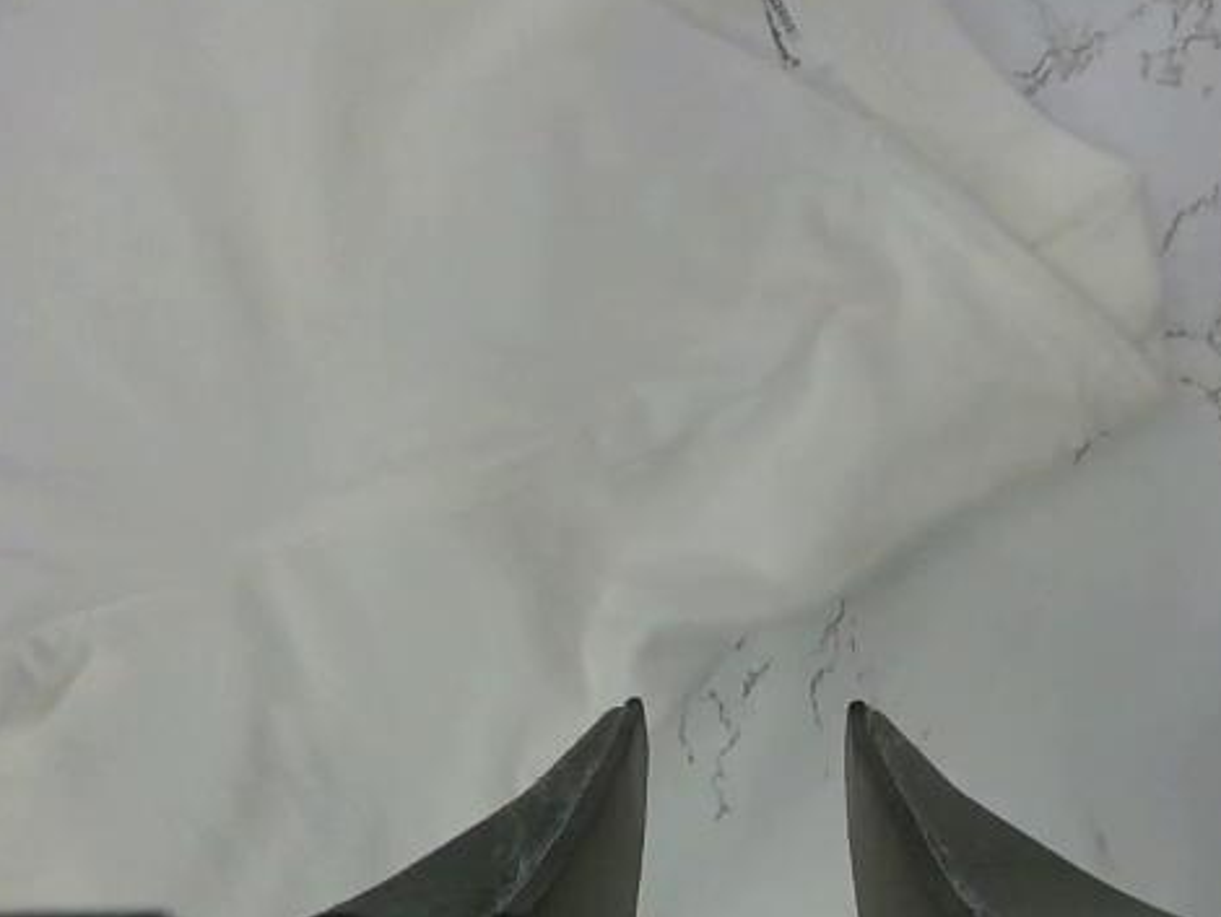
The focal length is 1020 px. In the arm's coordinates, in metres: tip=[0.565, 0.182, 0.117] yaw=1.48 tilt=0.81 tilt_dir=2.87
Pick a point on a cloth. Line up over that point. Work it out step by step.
Cloth: at (435, 349)
Spot straight below the gripper: (672, 649)
Offset right in the picture ≈ -0.053 m
Offset up in the picture ≈ 0.071 m
Picture right, in the arm's axes = (cos(yaw), sin(yaw)) = (cos(1.48), sin(1.48)) = (0.091, 0.996)
Picture up, in the arm's axes = (-sin(yaw), cos(yaw)) = (-0.996, 0.091)
Move = offset right × picture right + offset up × picture up = -0.053 × (0.091, 0.996) + 0.071 × (-0.996, 0.091) = (-0.076, -0.046) m
Goal = tip + move = (0.565, 0.182) + (-0.076, -0.046) = (0.489, 0.136) m
Distance to move = √((-0.076)² + (-0.046)²) = 0.089 m
Lined up to begin with (within 0.02 m)? 0.089 ≥ 0.02, so no
